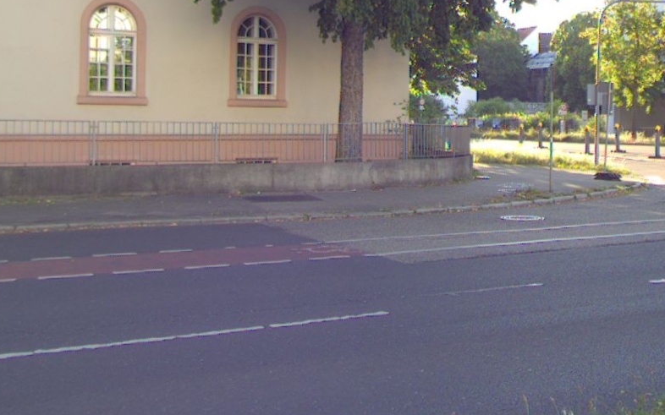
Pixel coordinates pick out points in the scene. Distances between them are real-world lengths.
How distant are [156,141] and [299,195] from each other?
585 cm

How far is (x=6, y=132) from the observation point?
62.9 feet

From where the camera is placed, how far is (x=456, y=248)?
32.6ft

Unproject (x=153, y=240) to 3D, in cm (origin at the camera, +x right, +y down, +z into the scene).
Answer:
(-226, 38, 1101)

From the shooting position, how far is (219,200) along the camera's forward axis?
1500cm

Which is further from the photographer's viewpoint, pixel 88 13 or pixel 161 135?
pixel 88 13

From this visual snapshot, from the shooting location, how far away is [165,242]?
425 inches

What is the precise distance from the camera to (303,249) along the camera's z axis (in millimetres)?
9767

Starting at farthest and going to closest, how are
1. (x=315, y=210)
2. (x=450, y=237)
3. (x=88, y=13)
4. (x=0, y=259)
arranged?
(x=88, y=13) → (x=315, y=210) → (x=450, y=237) → (x=0, y=259)

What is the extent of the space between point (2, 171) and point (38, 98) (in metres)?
4.45

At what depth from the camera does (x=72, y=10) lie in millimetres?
19492

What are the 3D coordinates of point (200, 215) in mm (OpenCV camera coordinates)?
(-2093, 113, 13732)

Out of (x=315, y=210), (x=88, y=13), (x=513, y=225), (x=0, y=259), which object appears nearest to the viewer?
(x=0, y=259)

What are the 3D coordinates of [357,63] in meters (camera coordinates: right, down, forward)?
(0.59, -3.23, 19.33)

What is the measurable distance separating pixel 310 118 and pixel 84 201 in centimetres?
861

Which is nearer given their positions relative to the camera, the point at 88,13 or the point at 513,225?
the point at 513,225

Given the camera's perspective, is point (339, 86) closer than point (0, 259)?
No

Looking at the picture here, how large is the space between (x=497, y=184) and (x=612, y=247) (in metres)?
9.06

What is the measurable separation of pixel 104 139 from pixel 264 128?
3.88 metres

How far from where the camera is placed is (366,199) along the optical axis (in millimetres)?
15842

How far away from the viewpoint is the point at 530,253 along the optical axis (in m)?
9.33

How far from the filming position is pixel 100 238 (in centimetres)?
1104

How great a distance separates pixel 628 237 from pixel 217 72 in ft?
42.2
